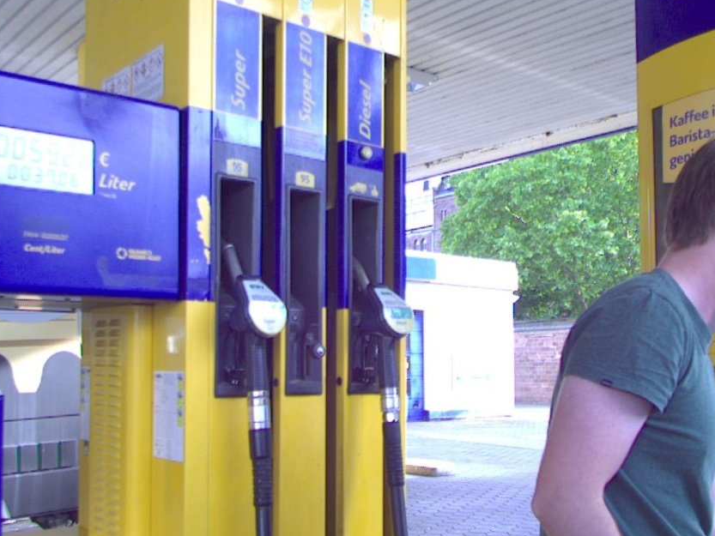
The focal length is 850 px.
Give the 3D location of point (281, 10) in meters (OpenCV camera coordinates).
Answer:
(-0.12, -0.41, 1.45)

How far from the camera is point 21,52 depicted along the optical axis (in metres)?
1.27

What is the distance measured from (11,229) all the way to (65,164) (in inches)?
9.7

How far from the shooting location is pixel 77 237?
50.4 inches

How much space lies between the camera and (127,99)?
4.53 ft

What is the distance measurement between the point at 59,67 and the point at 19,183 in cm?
24

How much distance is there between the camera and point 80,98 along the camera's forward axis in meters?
1.34

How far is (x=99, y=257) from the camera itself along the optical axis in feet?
4.32

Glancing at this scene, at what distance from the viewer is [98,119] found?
4.60 feet

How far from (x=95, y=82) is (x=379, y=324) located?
689 mm

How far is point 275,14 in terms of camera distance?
4.94 ft

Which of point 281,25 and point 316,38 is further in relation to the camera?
point 316,38

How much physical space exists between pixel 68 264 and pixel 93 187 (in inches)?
6.1

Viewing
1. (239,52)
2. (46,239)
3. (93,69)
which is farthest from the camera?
(239,52)

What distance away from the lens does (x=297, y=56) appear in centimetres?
187

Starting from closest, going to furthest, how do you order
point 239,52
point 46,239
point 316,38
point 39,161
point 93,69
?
point 39,161 → point 93,69 → point 46,239 → point 316,38 → point 239,52

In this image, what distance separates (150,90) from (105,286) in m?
0.34

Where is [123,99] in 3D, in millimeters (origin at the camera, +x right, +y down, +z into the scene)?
(-371, -257, 1372)

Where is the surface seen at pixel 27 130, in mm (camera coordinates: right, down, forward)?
(-486, -194, 1272)

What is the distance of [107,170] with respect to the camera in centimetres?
137

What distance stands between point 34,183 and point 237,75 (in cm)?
75

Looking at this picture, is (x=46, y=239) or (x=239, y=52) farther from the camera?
(x=239, y=52)

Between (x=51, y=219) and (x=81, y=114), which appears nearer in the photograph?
(x=51, y=219)
